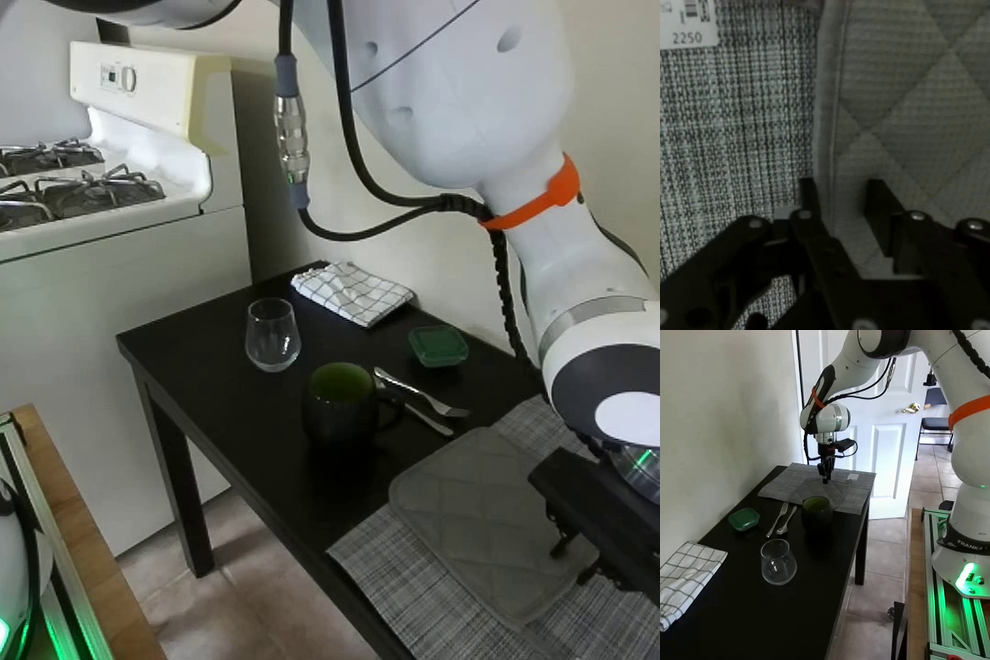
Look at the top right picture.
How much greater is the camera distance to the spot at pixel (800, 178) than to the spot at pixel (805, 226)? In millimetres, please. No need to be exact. The gap is 44 mm.
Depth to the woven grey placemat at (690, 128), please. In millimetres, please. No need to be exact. 141 mm from the camera.
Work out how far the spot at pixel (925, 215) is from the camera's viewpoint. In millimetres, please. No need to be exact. Roughly 134 mm.
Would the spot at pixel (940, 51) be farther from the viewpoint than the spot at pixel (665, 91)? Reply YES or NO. YES
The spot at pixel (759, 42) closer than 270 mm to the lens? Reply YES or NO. YES
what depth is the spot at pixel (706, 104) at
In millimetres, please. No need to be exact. About 141 mm from the camera.
